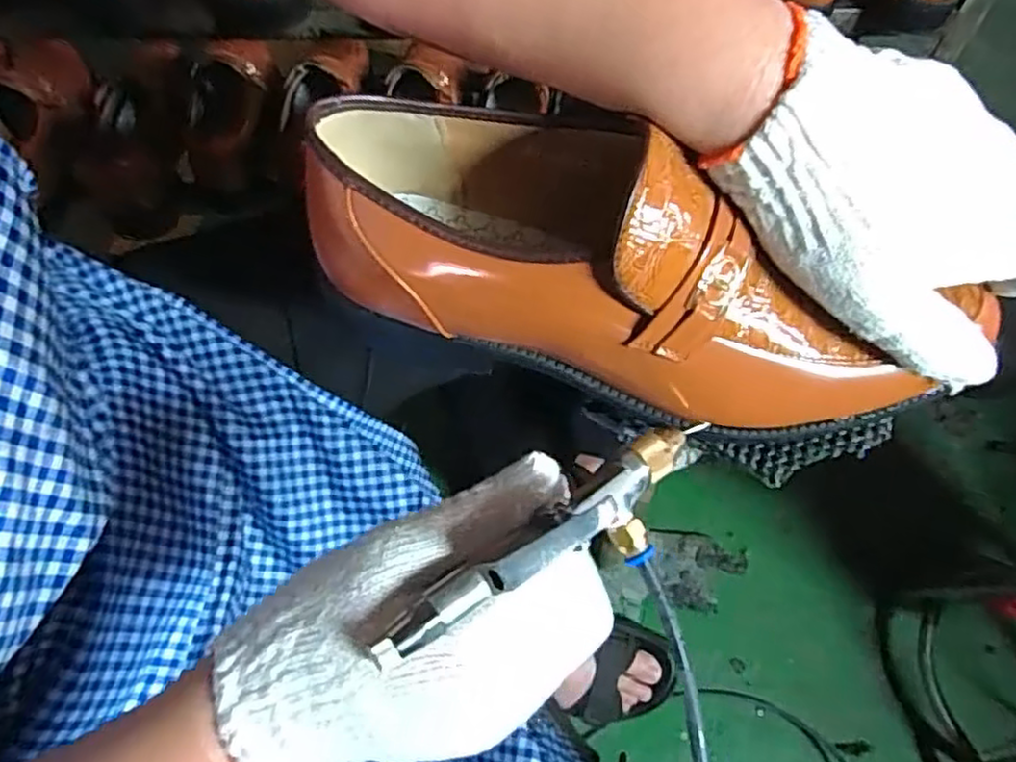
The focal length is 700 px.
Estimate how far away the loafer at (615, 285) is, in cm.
25.6
